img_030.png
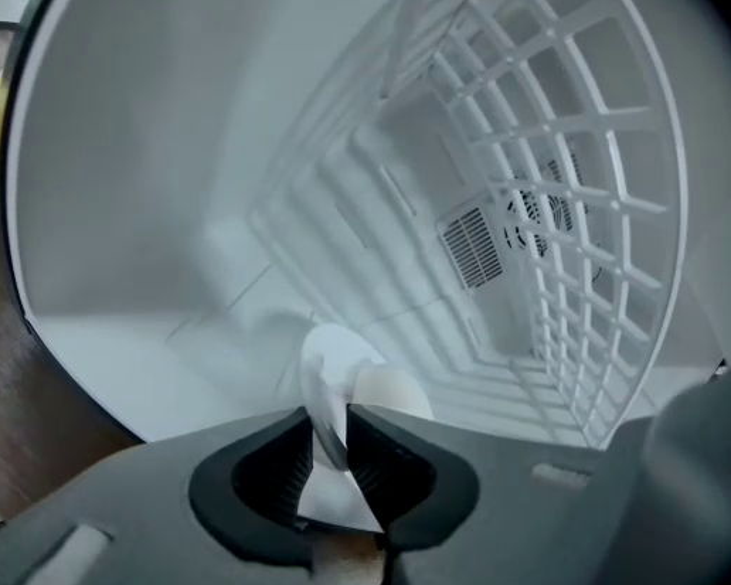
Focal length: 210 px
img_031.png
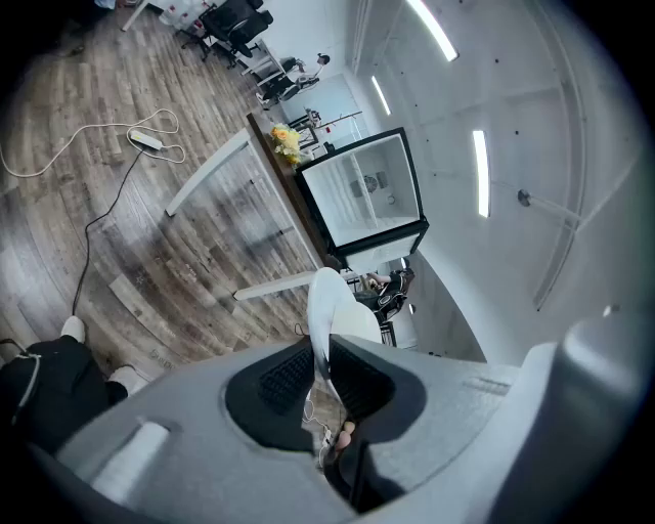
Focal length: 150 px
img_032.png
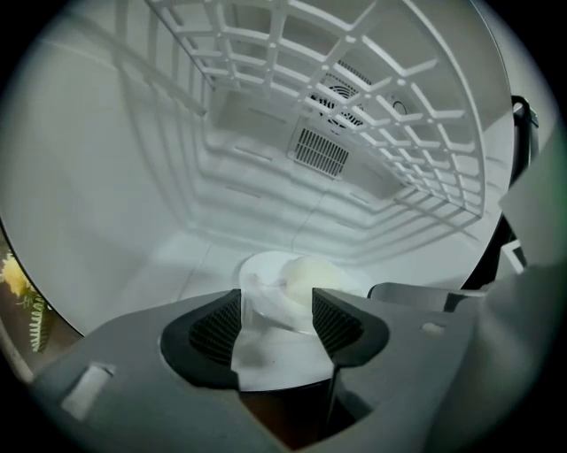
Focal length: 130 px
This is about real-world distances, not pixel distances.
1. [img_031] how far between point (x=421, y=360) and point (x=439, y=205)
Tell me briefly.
That's roughly 4717 millimeters.
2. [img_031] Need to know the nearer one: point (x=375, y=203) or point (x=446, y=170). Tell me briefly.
It looks like point (x=375, y=203) is nearer.
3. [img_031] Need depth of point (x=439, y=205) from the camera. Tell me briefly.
Point (x=439, y=205) sits about 3401 millimeters away.
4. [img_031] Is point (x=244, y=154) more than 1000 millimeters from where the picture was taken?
yes
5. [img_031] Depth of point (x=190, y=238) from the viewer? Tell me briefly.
Depth: 789 millimeters.
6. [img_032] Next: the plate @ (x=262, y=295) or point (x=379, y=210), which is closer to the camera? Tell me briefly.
The plate @ (x=262, y=295) is closer to the camera.
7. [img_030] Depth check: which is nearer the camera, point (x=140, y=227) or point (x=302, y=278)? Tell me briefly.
Point (x=140, y=227) sits closer.
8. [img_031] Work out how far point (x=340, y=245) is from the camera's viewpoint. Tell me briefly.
Around 755 millimeters.
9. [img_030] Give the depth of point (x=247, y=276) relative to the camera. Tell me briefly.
The camera is 149 millimeters from point (x=247, y=276).
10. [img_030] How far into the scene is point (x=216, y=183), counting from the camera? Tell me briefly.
Estimated at 92 millimeters.
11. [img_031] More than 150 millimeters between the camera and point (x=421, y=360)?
no
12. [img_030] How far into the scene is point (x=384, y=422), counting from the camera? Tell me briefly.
Maybe 82 millimeters.
